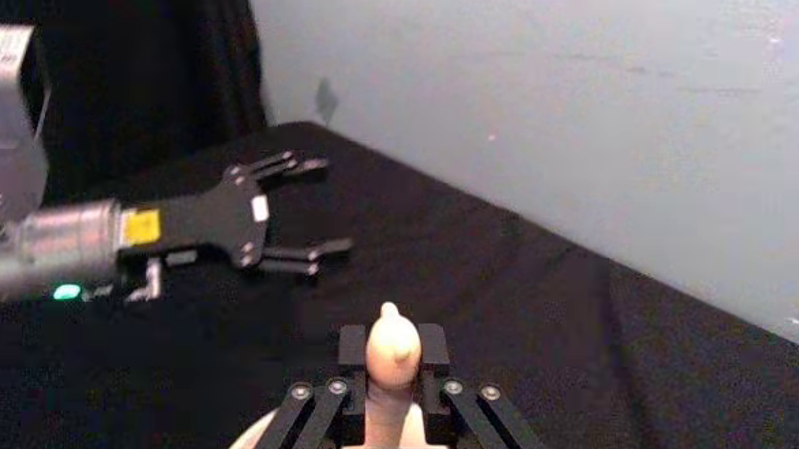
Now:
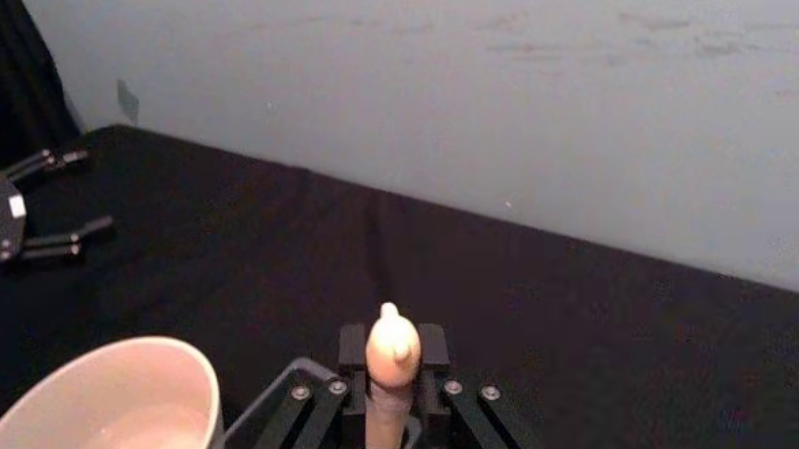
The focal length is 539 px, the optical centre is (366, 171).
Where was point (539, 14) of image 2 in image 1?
out of view
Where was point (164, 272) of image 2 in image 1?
[363, 295]
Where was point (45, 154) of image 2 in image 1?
[286, 156]
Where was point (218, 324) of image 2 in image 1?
hidden
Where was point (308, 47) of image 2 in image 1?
[563, 84]
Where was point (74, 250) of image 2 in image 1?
[311, 270]
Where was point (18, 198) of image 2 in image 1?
[261, 200]
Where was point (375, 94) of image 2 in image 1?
[637, 151]
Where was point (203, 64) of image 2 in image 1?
[424, 80]
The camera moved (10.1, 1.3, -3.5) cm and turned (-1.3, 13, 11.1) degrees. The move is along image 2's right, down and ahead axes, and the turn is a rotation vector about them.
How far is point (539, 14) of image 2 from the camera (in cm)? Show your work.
Match in image 1: out of view, so can't triangulate
Depth by eye: about 37.4 cm
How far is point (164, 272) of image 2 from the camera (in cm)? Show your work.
Match in image 1: (363, 295)
Lens distortion: small
With the camera's turn undone = (363, 295) rotated by (1.3, -13, -11.1) degrees = (263, 295)
Shift in x = 263 - 164 = 99 px
Pixels from centre = 263 - 366 = -103 px
Depth = (focal length * move right - pixels from centre * move ahead) / shift = (539 * 10.1 - (-103) * (-3.5)) / 99 = (5443.9 - 360.5) / 99 = 5083.4 / 99 = 51.3 cm
